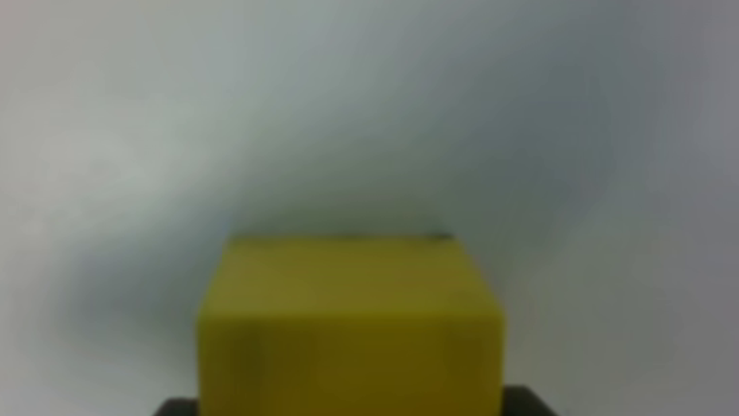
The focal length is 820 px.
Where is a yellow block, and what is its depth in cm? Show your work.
Position in the image: (352, 353)
Opposite edges: (199, 397), (500, 397)
Size in the image = 500 - 199 = 301 px
Real size ≈ 4.2 cm
Distance = focal length · real size / size in the image = 820 · 4.2 / 301 = 11.4 cm
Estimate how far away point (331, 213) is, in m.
0.141
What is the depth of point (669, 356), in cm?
14.7
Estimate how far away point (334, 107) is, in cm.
13.8
